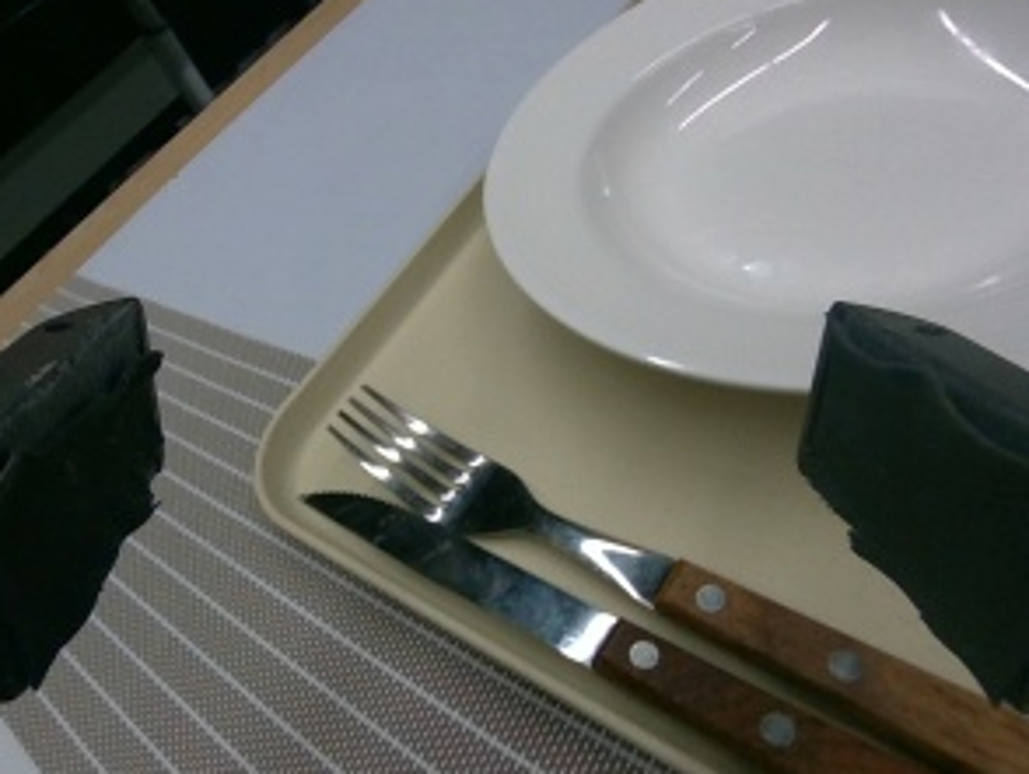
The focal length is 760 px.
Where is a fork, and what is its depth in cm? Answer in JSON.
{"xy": [449, 481], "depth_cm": 21.3}
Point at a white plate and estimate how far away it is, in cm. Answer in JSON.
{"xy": [855, 127], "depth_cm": 24.9}
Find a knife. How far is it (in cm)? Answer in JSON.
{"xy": [810, 751], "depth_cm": 13.5}
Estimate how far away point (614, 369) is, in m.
0.220
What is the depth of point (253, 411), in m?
0.273
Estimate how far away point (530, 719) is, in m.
0.169
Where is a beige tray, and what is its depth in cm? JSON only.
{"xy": [652, 450], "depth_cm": 19.8}
